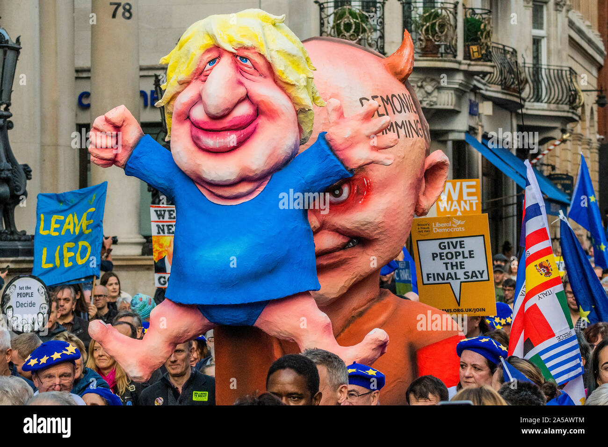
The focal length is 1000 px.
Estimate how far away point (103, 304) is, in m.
9.297
